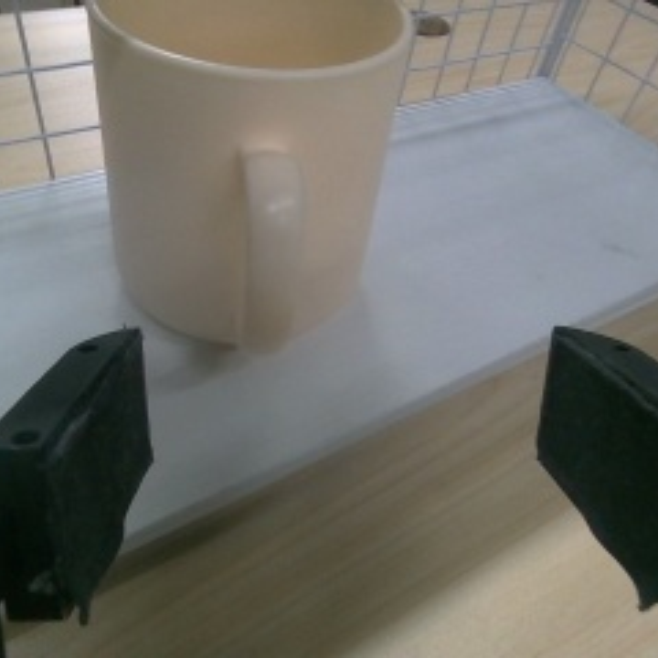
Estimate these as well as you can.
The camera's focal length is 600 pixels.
Q: How wide is the handle at (275,187), so I know how far to open the claw?
A: 11 millimetres
Q: The handle at (275,187) to the mug at (248,86), how far?
A: 23 millimetres
Q: Please tell me how long the handle at (275,187) is.
A: 48 millimetres
